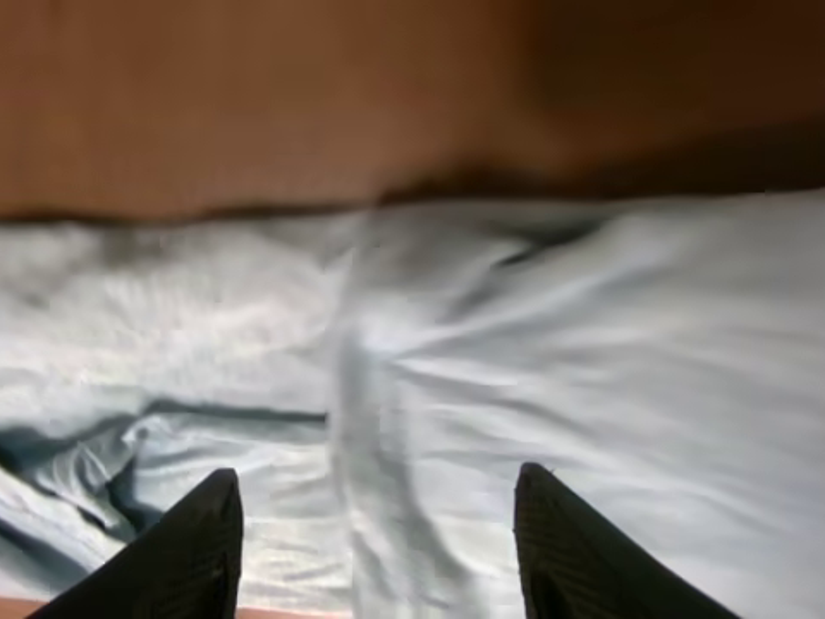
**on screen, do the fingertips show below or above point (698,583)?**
above

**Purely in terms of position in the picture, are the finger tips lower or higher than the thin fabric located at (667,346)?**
lower

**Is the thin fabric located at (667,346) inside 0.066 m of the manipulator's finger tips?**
no

